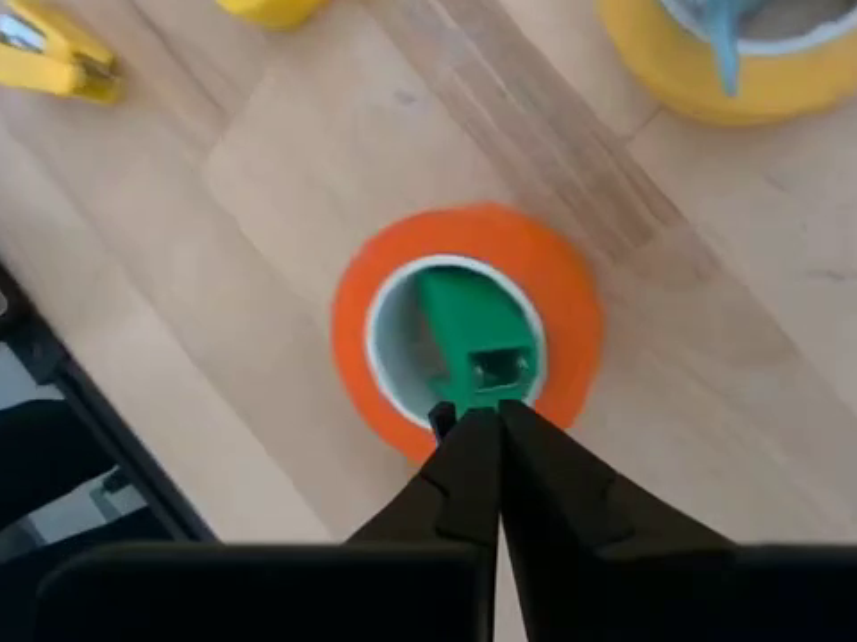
The end effector points straight at the orange tape @ column 470, row 330 after shifting 0.4 cm left and 1.6 cm up.
In camera coordinates, the orange tape @ column 470, row 330 has a depth of 11.2 cm.
